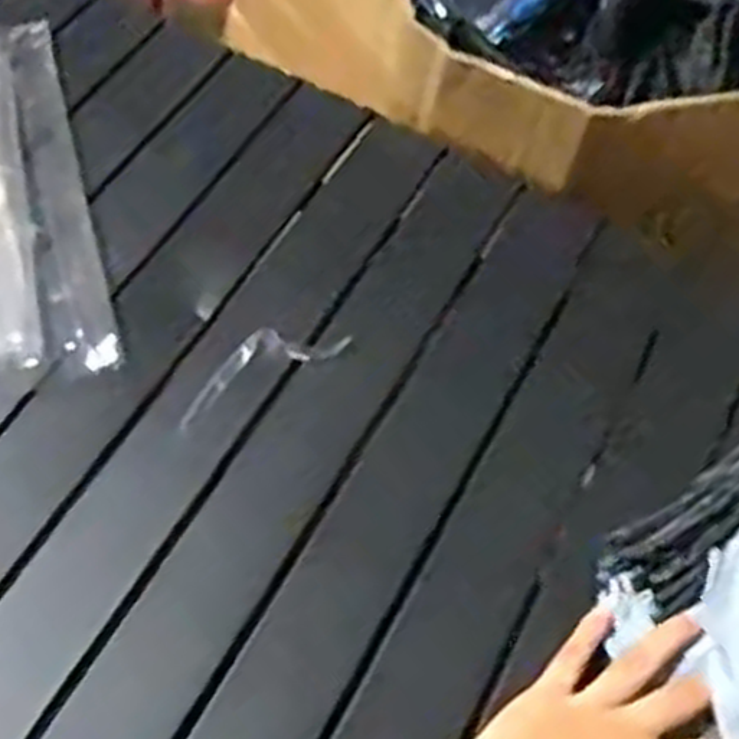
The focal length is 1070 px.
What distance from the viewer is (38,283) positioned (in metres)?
0.625

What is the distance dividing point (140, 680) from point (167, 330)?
214 millimetres

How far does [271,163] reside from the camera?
73.0 centimetres

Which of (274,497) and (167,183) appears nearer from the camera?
(274,497)

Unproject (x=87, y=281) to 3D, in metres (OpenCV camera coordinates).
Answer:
(-0.172, -0.053, 0.633)

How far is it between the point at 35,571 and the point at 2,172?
29.0 cm

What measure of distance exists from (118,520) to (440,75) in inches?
15.37

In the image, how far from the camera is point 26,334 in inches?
23.84

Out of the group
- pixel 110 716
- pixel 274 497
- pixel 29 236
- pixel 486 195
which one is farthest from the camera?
pixel 486 195

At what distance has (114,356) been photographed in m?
0.617

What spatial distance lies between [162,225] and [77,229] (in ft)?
0.184

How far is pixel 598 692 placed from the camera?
0.530 meters

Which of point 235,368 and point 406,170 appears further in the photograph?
point 406,170

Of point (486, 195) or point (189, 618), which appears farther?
point (486, 195)

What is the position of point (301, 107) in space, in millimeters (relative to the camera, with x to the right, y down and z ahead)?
(-49, -189, 765)

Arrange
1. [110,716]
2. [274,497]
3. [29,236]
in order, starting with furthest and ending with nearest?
[29,236] > [274,497] > [110,716]

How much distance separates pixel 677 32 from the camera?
2.632 feet

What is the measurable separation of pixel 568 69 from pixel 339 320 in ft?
1.009

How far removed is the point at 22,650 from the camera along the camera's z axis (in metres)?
0.510

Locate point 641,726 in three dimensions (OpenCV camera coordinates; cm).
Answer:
(12.4, 16.5, 51.7)

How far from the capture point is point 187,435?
0.598 meters

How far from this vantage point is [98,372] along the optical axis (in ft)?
1.995

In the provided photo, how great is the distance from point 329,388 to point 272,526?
92 mm
